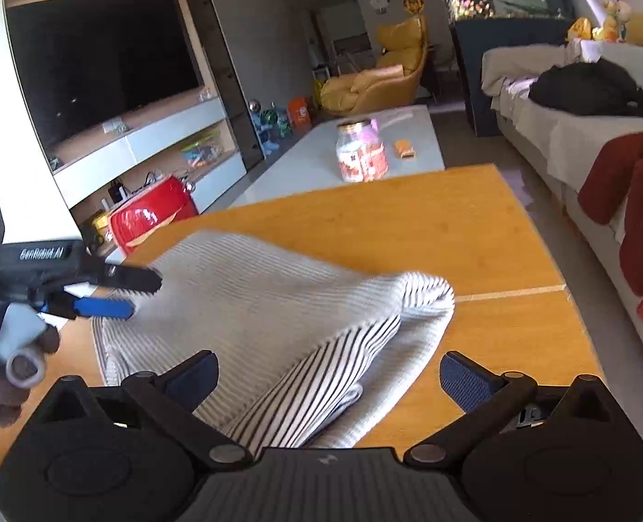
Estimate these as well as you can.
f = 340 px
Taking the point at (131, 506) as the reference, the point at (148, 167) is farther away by 2198 mm.
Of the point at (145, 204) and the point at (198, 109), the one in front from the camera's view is the point at (145, 204).
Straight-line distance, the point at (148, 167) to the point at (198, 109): 596 mm.
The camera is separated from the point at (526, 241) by 263 mm.
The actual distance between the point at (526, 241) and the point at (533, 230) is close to 21 mm.
